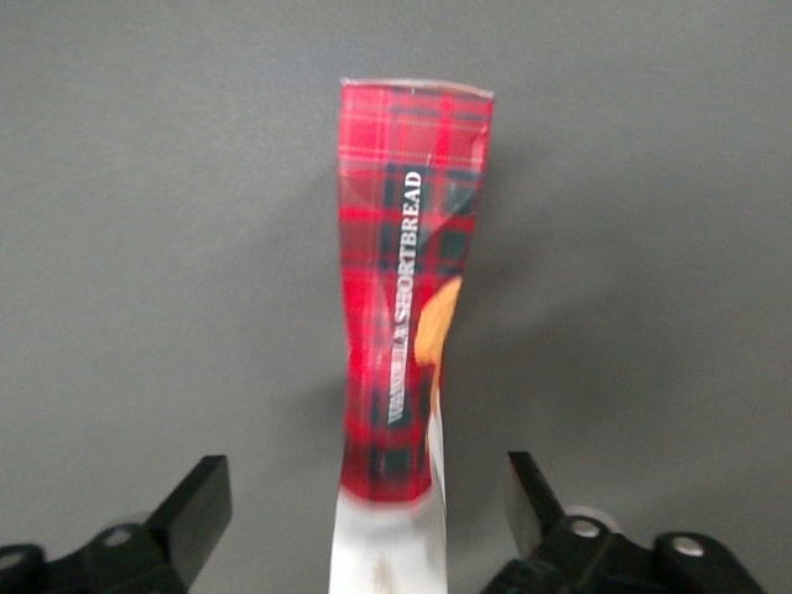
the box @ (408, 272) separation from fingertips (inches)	2.7
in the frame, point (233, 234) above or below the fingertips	above
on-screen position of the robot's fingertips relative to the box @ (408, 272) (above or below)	below
